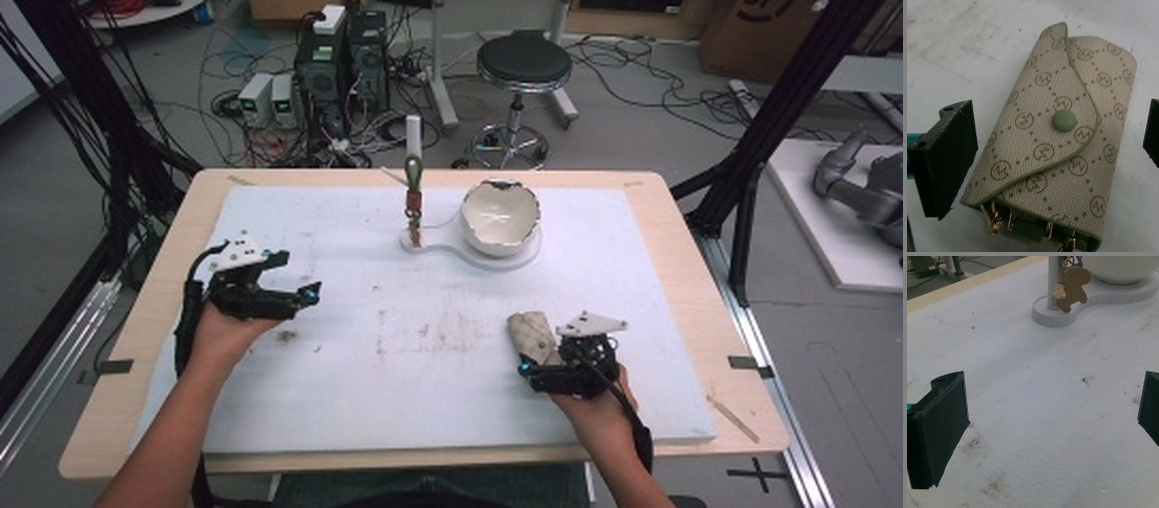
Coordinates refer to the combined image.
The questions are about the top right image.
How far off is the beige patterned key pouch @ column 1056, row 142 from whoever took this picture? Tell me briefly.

Approximately 92 mm.

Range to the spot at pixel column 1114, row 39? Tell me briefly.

Close to 163 mm.

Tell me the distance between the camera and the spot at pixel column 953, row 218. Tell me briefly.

111 mm or so.

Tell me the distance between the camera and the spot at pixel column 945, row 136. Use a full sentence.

The spot at pixel column 945, row 136 sits about 79 mm away.

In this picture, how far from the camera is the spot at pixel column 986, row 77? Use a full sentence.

The camera is 149 mm from the spot at pixel column 986, row 77.

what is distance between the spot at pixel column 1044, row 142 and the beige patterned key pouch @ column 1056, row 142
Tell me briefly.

Straight line: 5 mm.

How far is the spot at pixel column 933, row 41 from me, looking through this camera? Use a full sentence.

The spot at pixel column 933, row 41 sits about 165 mm away.

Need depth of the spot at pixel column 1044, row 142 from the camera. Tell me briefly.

It's 93 mm away.

